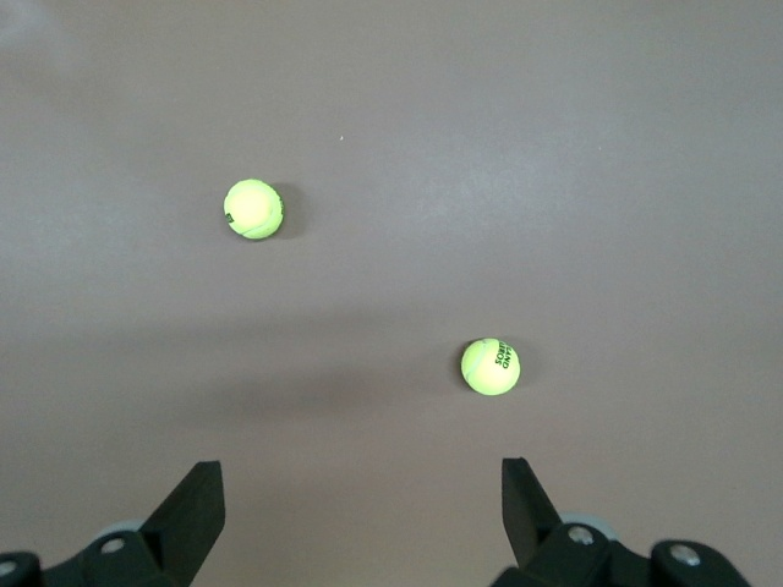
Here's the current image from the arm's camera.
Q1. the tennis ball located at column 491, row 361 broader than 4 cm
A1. Yes.

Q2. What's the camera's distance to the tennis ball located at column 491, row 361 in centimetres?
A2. Approximately 54.1 cm.

